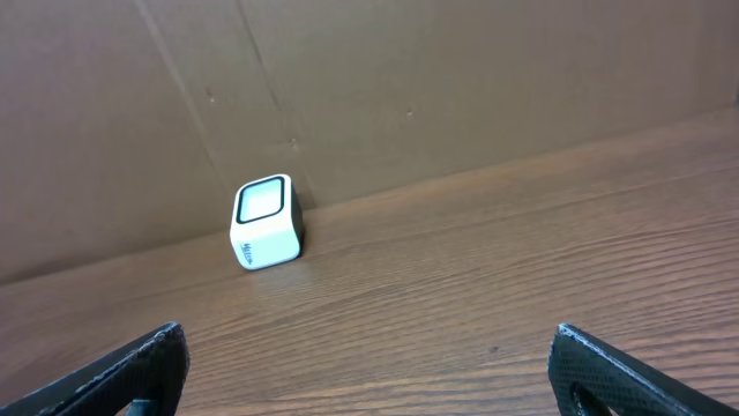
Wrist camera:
Operator: fingers to the small white box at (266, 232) how far
(a) 42 centimeters
(b) 29 centimeters
Robot: a
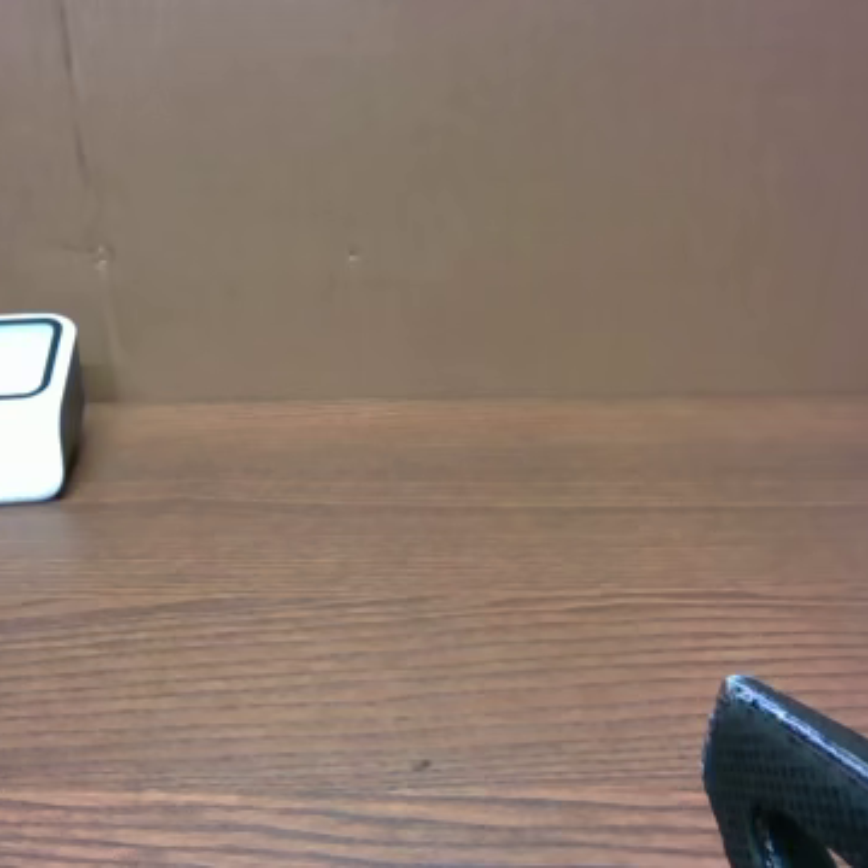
Operator: fingers to the small white box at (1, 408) how far
(a) 44 centimeters
(b) 78 centimeters
(c) 14 centimeters
(d) 25 centimeters
Robot: a
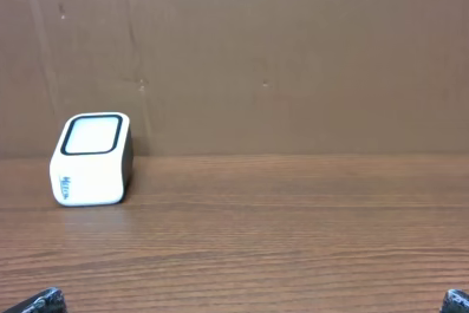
Operator: fingers to the small white box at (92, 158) how far
(a) 44 centimeters
(b) 157 centimeters
(c) 83 centimeters
(d) 23 centimeters
Robot: a
